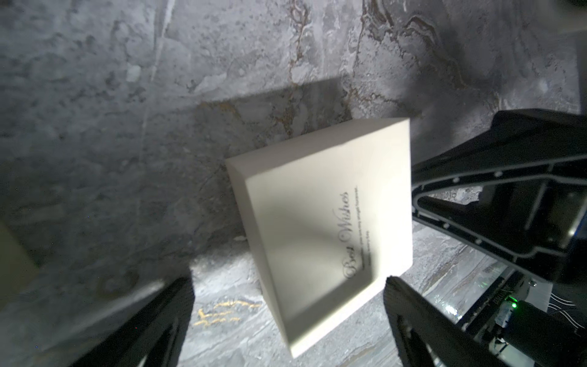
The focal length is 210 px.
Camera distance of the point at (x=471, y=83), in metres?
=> I'd say 0.174 m.
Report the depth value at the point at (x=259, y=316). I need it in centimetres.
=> Somewhere near 12.0 cm.
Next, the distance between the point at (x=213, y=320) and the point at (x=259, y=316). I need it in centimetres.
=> Best guess: 2.6 cm.
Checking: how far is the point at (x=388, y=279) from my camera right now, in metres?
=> About 0.095 m from the camera.
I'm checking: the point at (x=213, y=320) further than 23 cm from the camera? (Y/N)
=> N
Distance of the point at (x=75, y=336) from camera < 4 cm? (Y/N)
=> N
